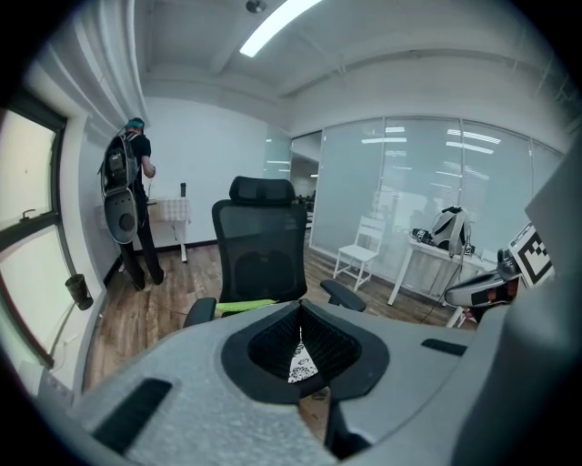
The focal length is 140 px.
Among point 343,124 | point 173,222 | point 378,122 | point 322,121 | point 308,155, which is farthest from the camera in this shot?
point 308,155

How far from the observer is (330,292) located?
551 millimetres

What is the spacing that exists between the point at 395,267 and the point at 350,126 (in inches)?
89.84

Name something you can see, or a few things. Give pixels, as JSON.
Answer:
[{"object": "cushion", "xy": [302, 363]}]

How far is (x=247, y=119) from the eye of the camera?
6.734 feet

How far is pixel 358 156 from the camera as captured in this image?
1842 millimetres

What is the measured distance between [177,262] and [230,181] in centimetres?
155.7

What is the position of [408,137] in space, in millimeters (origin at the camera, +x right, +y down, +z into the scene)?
(1496, -1266, 1282)

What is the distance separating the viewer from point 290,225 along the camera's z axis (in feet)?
2.528

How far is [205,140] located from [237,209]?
2057mm

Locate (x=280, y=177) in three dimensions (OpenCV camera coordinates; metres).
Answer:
(-0.325, -1.228, 2.893)

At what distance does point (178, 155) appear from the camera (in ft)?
4.999

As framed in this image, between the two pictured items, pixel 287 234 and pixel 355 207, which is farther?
pixel 355 207

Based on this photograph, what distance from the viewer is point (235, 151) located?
2.095 m

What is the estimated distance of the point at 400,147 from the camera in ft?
4.575

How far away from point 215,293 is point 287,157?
9.664ft

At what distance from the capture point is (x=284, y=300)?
73.9cm

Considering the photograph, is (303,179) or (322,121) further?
(303,179)
